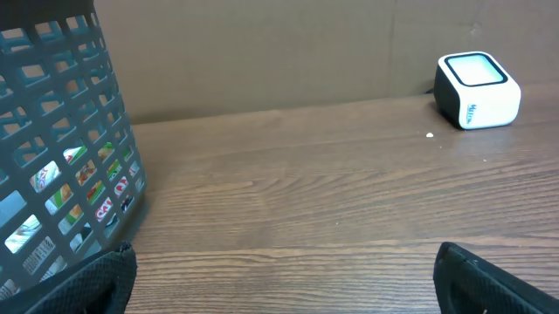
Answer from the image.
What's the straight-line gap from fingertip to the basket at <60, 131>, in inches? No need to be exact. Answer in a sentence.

Distance from the claw tips to the basket at <60, 131> is estimated at 9 in.

